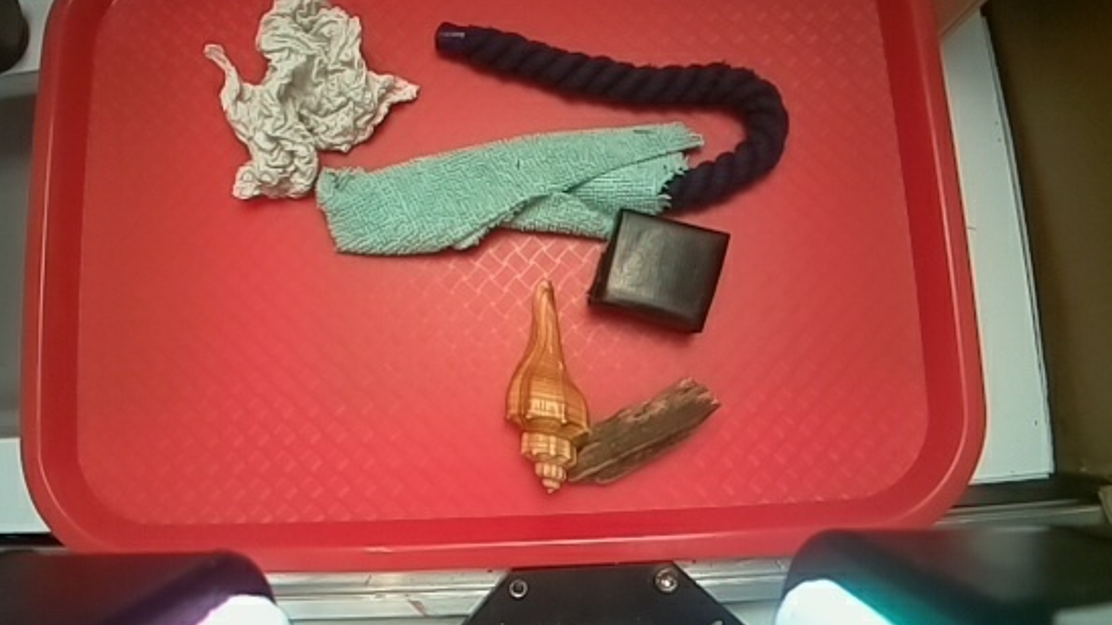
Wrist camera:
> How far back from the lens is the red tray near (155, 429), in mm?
Around 290 mm
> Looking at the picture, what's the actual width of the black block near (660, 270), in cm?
Around 4.7 cm
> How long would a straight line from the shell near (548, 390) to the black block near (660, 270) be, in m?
Around 0.065 m
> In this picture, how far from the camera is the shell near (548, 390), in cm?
Around 26.6 cm
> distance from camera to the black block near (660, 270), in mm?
Around 267 mm
